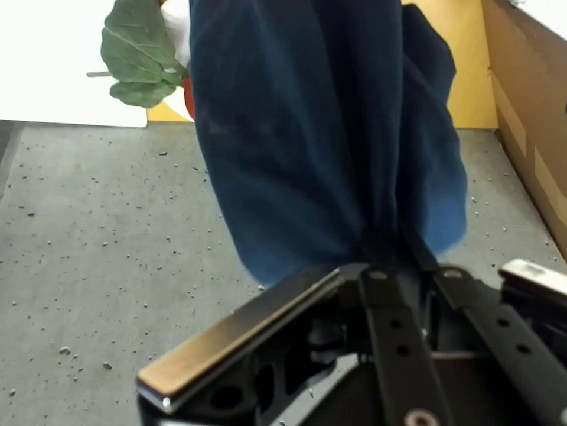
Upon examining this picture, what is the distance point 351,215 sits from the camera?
0.513ft

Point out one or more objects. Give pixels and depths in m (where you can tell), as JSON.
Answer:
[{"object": "cardboard box", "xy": [538, 136], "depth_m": 0.495}, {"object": "shirt", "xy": [302, 130]}]

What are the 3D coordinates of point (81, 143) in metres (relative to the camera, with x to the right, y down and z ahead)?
(-0.275, -0.095, 0.621)

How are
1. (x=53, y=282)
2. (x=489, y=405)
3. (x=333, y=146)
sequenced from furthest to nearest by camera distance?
(x=53, y=282), (x=333, y=146), (x=489, y=405)

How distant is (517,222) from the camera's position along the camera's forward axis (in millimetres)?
578

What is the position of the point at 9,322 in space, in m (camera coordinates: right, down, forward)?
(-0.274, 0.110, 0.462)

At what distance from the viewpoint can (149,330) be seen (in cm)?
46.3

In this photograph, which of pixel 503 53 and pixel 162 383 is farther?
pixel 503 53

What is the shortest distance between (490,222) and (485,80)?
219 millimetres

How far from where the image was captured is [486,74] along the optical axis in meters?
0.619

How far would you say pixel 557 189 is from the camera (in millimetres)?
489

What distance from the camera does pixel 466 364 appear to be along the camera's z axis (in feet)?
0.294

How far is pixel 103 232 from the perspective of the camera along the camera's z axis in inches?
21.09

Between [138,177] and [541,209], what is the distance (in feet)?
1.813

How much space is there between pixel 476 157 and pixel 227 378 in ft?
2.151

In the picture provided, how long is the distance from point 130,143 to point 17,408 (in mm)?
349

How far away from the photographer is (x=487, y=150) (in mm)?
667
